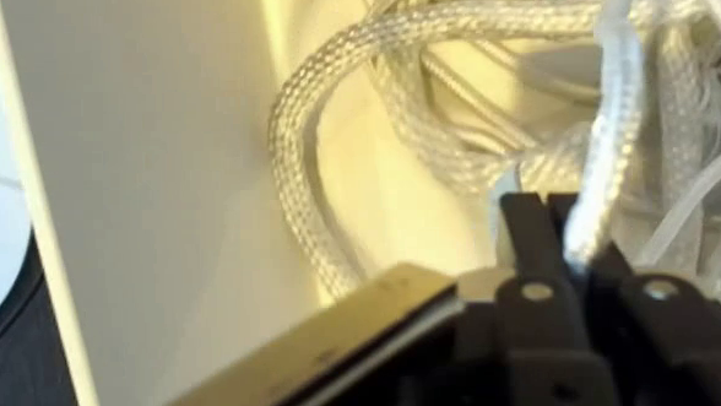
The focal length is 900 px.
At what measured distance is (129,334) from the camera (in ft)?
0.926

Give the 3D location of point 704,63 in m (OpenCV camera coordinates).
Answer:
(0.122, -0.049, 0.312)

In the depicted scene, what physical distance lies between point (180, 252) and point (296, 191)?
7.8 cm

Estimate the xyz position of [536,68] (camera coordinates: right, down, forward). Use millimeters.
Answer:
(69, -53, 348)

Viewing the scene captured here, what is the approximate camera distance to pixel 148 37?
0.301 metres

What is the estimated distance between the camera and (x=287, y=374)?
0.360ft

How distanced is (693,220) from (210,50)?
0.625ft

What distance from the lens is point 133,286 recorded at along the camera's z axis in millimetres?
285

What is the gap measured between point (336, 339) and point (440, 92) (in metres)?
0.257

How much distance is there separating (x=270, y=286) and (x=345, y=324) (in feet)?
0.811

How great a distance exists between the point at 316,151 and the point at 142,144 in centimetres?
10.6

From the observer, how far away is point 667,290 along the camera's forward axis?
13.2cm

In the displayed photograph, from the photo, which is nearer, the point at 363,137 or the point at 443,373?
the point at 443,373

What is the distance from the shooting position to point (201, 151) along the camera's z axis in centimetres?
32.6

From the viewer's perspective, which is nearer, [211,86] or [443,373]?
[443,373]

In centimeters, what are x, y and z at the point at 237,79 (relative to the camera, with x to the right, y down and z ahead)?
(-4.8, -4.9, 35.2)

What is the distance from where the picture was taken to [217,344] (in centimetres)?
32.7

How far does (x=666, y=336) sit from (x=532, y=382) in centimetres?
2.6

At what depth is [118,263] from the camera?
0.918 ft

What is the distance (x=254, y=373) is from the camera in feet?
0.363
